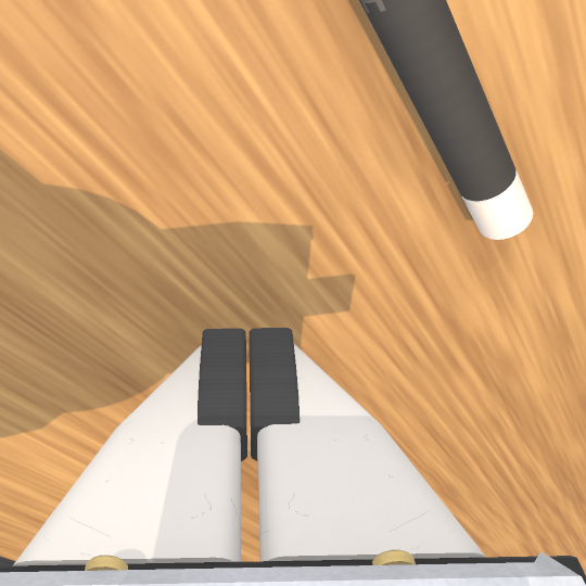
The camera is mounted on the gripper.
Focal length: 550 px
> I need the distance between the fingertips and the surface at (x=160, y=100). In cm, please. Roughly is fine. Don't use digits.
five centimetres
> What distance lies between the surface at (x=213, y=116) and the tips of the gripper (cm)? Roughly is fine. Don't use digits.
five centimetres
